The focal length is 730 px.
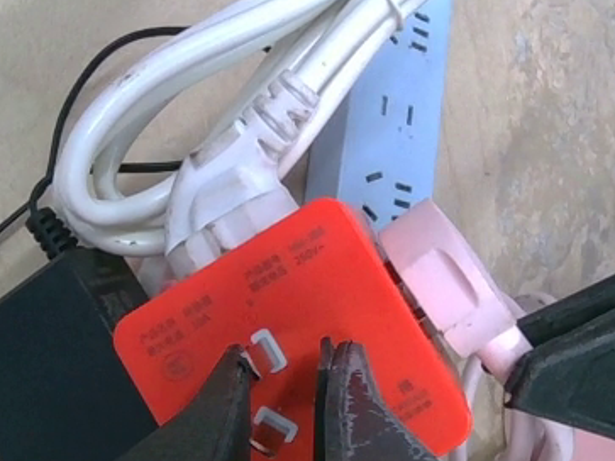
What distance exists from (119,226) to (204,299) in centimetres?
3.4

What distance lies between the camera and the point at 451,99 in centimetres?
33.0

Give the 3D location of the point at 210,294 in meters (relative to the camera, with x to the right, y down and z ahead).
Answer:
(-0.020, 0.014, 0.157)

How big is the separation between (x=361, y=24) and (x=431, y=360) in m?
0.087

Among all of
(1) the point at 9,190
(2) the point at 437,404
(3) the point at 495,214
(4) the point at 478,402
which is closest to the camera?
(2) the point at 437,404

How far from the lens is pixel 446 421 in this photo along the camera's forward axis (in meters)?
0.148

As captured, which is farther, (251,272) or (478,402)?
(478,402)

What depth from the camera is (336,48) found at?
0.605 feet

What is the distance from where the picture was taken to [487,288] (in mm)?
160

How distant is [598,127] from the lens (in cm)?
38.5

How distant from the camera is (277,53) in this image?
190 millimetres

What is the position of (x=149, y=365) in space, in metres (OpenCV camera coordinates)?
(-0.033, 0.029, 0.156)

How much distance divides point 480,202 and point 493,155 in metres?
0.025

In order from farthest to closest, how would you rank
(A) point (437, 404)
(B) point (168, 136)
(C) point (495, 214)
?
(C) point (495, 214), (B) point (168, 136), (A) point (437, 404)

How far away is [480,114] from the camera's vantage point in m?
0.339

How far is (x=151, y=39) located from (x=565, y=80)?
22.2cm

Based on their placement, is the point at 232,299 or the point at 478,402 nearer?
the point at 232,299

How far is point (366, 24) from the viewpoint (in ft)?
0.607

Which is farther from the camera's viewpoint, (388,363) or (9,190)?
(9,190)

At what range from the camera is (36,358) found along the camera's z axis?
0.172 m

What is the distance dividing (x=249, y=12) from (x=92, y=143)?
0.048 metres

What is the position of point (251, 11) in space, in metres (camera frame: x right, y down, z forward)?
(-0.013, -0.053, 0.176)

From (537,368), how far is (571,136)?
0.242 m
